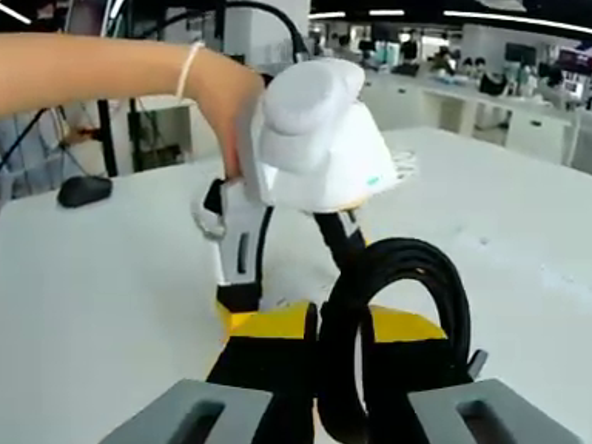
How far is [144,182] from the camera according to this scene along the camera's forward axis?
0.522 metres

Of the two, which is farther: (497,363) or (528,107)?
(528,107)

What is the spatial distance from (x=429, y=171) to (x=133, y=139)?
5.502 ft

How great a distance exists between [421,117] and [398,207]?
225.8 cm

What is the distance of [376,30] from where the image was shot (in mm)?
4487

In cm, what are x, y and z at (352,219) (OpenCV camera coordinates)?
(4.4, -0.2, 25.7)

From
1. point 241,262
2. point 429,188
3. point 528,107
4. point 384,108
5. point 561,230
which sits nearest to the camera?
point 241,262

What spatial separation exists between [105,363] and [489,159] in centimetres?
81.1

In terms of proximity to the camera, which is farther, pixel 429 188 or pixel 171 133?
pixel 171 133

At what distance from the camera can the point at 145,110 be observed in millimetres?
1756

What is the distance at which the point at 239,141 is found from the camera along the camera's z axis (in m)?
0.161

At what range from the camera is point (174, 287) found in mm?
305

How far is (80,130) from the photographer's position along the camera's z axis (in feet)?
4.255

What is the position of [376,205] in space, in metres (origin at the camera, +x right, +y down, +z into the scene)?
(0.117, -0.022, 0.466)

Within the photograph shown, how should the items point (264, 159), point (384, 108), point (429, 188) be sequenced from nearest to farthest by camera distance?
point (264, 159) → point (429, 188) → point (384, 108)

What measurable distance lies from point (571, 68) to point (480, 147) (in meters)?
4.330

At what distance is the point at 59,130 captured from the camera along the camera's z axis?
36.15 inches

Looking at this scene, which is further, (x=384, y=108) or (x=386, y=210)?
(x=384, y=108)

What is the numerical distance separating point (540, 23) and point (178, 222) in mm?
5995

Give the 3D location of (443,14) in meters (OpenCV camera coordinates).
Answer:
(2.304, -3.258, 4.028)

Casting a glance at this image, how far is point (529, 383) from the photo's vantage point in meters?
0.187

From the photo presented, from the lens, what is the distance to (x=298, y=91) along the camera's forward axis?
12.5 centimetres

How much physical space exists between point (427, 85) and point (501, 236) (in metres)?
2.651
